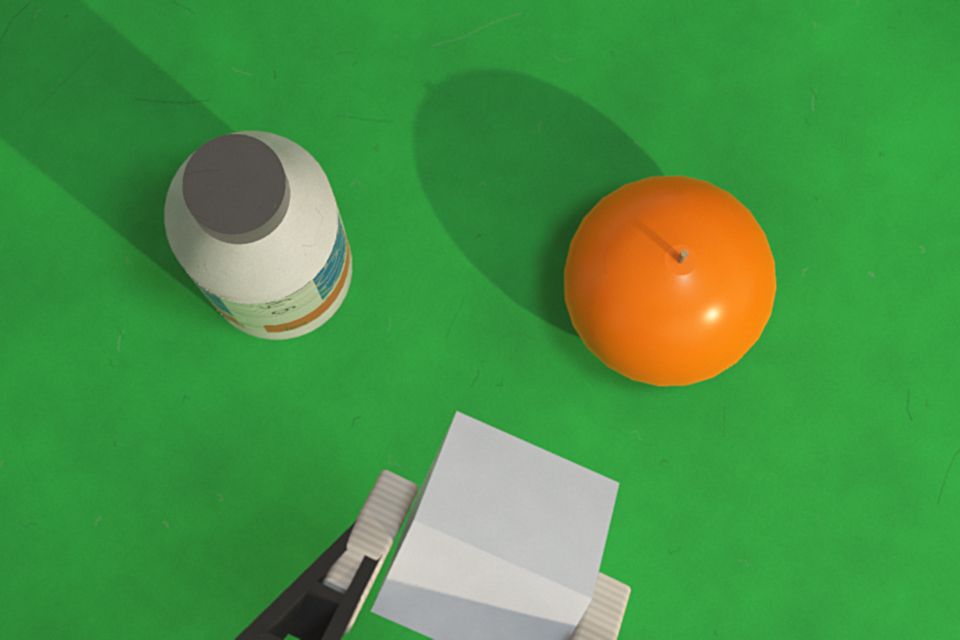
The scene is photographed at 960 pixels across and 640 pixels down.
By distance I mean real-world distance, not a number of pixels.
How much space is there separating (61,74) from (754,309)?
0.866ft

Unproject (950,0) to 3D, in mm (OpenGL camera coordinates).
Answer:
(173, 117, -623)

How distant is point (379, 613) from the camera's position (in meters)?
0.37

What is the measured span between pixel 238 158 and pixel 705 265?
15.2 centimetres

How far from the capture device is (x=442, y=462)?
0.37 metres

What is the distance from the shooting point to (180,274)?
603 millimetres

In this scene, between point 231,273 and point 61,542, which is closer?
point 231,273

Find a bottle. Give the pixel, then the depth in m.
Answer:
[260, 233], 0.495 m

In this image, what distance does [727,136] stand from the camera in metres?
0.61

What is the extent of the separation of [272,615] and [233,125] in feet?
1.04

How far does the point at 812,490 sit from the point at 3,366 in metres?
0.29

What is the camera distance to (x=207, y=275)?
51.8cm

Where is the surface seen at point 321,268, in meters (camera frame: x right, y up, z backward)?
(-0.050, 0.016, -0.534)

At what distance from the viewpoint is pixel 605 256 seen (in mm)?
546

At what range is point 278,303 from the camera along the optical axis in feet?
1.76

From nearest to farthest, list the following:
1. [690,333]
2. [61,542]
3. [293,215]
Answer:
1. [293,215]
2. [690,333]
3. [61,542]

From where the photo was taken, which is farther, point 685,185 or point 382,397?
point 382,397

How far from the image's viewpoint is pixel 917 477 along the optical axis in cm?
59.2
